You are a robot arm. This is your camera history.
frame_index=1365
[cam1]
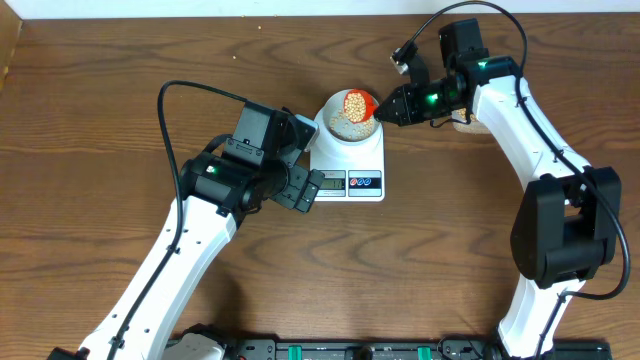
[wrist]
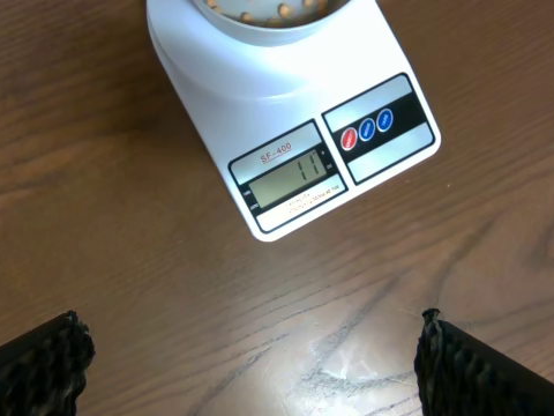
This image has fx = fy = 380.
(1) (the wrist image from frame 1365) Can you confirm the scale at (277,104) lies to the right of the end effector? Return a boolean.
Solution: True
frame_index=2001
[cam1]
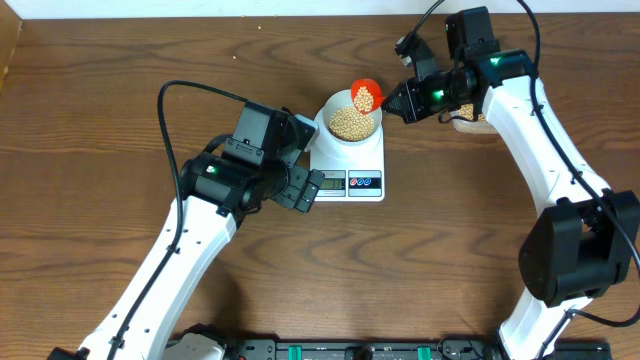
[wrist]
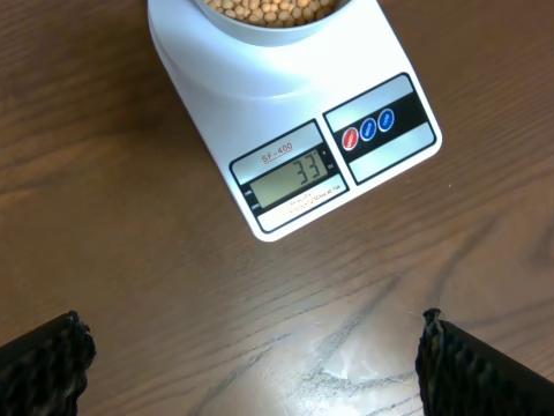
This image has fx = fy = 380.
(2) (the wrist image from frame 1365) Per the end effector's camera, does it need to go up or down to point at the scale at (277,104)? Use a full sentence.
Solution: Per the wrist feed, pointing the jaws at the scale at (277,104) needs a move up.
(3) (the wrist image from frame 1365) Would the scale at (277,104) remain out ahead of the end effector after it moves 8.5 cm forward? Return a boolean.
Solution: True
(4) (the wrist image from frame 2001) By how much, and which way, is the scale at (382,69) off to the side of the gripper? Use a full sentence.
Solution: For the fingers to line up with the scale at (382,69), the hand should shift 8.6 cm to the right.
